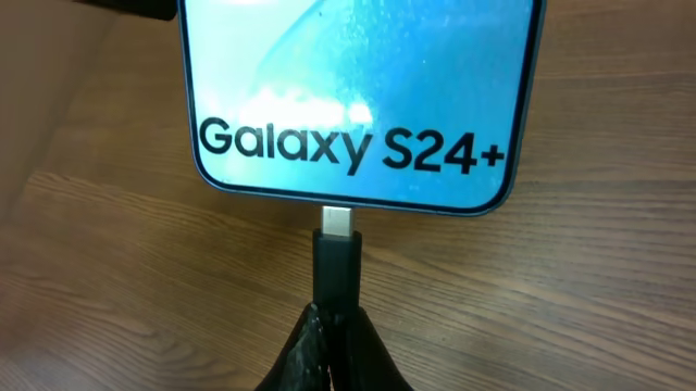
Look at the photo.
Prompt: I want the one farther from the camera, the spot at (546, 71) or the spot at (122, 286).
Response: the spot at (122, 286)

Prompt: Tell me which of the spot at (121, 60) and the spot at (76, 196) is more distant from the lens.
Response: the spot at (121, 60)

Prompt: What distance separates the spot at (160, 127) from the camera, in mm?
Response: 573 millimetres

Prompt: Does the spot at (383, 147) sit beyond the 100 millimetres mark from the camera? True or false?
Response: false

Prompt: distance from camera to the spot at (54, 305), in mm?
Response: 517 millimetres

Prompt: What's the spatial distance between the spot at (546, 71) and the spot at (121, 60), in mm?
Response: 748 millimetres

